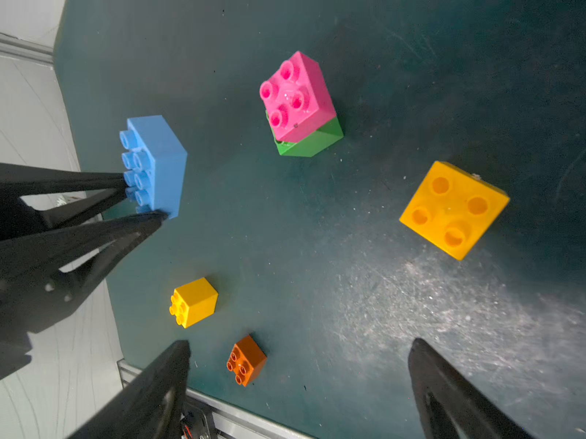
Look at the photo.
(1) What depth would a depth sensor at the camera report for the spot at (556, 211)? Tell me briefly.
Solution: Looking through the camera, the spot at (556, 211) is about 11.9 cm away.
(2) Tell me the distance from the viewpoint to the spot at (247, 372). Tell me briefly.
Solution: Seen from the camera, the spot at (247, 372) lies at a depth of 25.3 cm.
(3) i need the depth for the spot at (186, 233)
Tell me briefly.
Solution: Along the camera's viewing axis, the spot at (186, 233) is 32.9 cm out.
